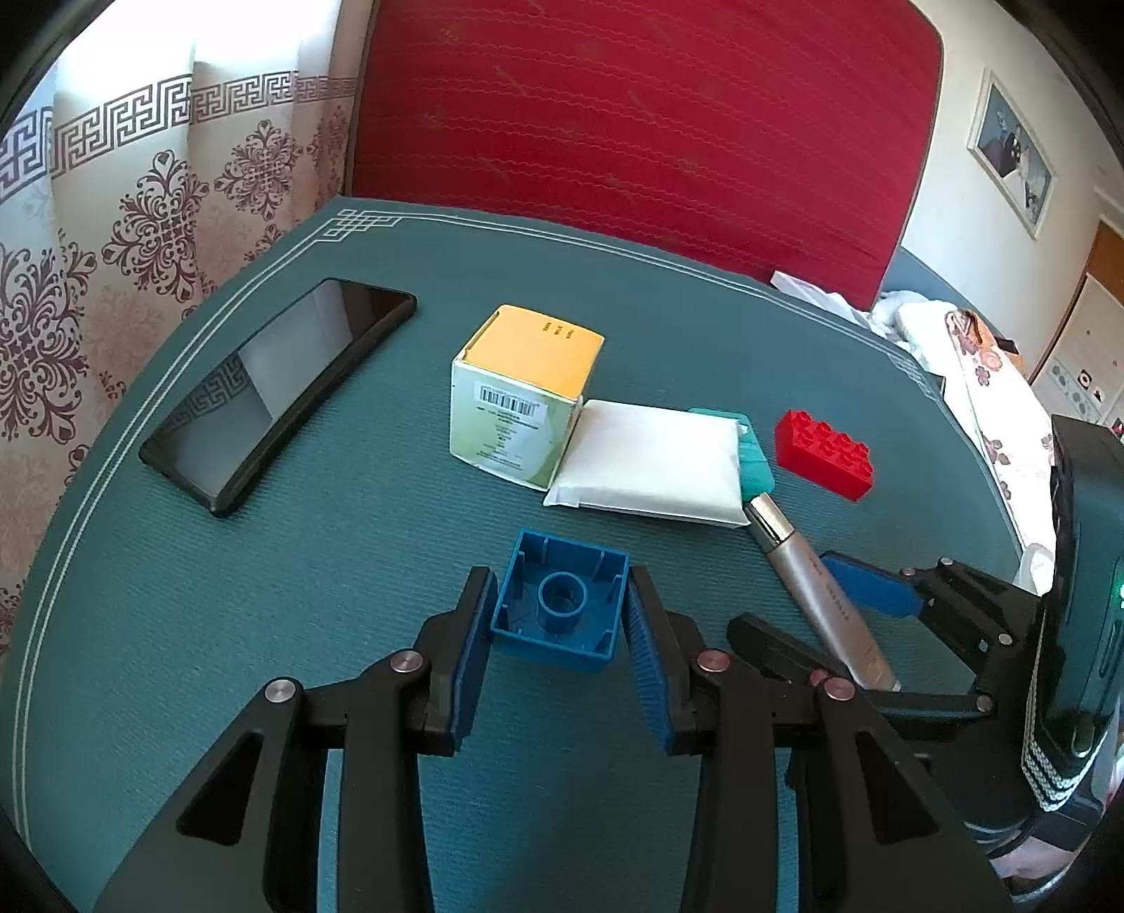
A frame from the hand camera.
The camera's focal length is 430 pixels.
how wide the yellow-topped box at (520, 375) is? 4.5 cm
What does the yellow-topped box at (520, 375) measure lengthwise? 6.6 cm
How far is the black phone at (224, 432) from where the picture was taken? 14.9 cm
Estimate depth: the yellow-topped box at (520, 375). 13.9 cm
